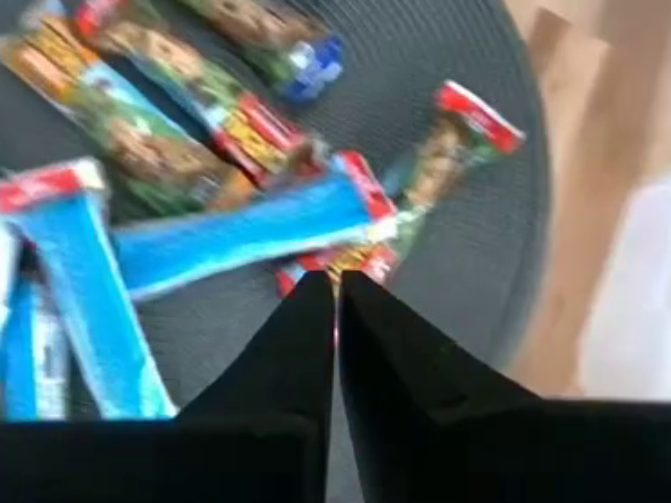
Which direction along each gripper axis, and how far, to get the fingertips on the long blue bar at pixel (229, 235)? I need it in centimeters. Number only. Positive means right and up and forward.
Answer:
-2.9, -4.6, 12.7
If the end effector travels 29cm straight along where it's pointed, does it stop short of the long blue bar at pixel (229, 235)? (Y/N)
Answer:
N
